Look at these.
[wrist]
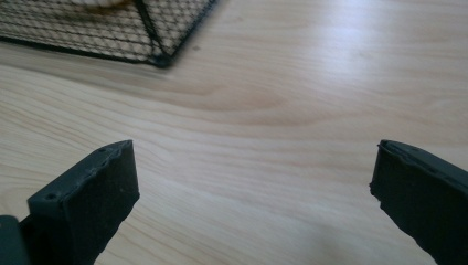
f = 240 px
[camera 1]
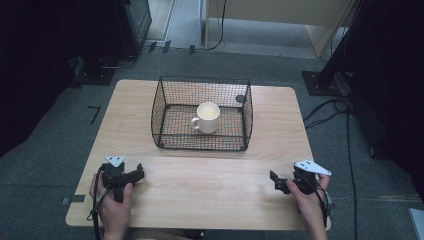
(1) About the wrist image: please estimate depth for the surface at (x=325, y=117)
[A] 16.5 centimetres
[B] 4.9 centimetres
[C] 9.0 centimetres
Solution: [A] 16.5 centimetres
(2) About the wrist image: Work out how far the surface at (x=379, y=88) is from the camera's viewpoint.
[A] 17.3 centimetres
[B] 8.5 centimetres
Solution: [A] 17.3 centimetres
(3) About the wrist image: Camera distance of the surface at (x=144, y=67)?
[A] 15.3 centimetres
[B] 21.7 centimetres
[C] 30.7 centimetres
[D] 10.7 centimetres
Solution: [B] 21.7 centimetres
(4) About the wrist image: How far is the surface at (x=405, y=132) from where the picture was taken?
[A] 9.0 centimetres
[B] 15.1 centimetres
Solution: [B] 15.1 centimetres
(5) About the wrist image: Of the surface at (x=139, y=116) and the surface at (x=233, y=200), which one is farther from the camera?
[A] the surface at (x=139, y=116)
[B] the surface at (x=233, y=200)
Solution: [A] the surface at (x=139, y=116)
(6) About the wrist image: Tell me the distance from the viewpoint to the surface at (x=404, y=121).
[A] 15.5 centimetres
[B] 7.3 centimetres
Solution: [A] 15.5 centimetres
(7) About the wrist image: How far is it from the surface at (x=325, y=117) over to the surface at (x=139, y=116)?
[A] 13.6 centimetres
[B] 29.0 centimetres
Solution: [A] 13.6 centimetres
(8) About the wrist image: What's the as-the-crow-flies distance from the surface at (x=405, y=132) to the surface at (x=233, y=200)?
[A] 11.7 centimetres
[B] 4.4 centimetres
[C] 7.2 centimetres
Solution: [A] 11.7 centimetres
